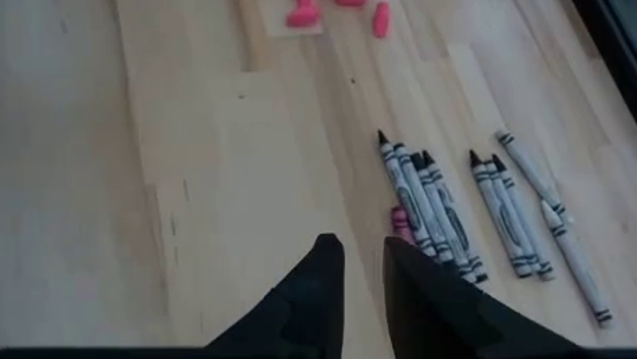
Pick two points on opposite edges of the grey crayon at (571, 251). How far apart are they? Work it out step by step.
Actual size ≈ 8.6 cm
Opposite edges: (548, 205), (609, 326)
Apparent size = √((609 − 548)² + (326 − 205)²) = 136 px
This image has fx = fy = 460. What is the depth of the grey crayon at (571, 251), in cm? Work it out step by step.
Distance = focal length × actual size / apparent size = 460 × 8.6 / 136 = 29.1 cm
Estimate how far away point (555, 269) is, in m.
0.305
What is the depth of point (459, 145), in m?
0.322
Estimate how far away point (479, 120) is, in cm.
33.5
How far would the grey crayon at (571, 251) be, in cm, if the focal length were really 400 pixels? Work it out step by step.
Distance = focal length × actual size / apparent size = 400 × 8.6 / 136 = 25.3 cm
